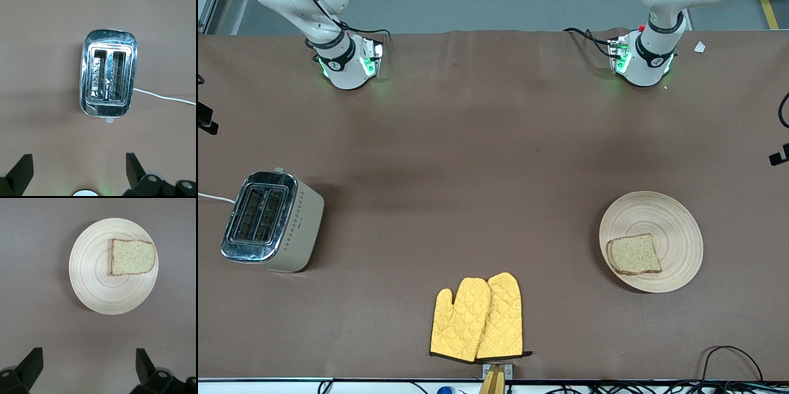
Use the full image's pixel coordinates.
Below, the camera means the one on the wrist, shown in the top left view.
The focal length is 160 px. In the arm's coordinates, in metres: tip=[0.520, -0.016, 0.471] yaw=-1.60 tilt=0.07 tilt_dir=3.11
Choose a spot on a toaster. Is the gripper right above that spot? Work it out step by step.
Toaster: at (108, 79)
Spot straight below the gripper: (85, 100)
Error right in the picture: about 0.067 m
Error up in the picture: about 0.060 m
Picture right, in the arm's axes = (cos(yaw), sin(yaw)) = (cos(-1.60), sin(-1.60)) = (-0.029, -1.000)
Picture up, in the arm's axes = (-sin(yaw), cos(yaw)) = (1.000, -0.029)
Move = error right * picture right + error up * picture up = 0.067 * (-0.029, -1.000) + 0.060 * (1.000, -0.029) = (0.058, -0.069) m
Target = tip + move = (0.520, -0.016) + (0.058, -0.069) = (0.578, -0.085) m
Distance to move = sqrt(0.058^2 + (-0.069)^2) = 0.090 m
Lined up (within 0.02 m)? 0.090 >= 0.02, so no
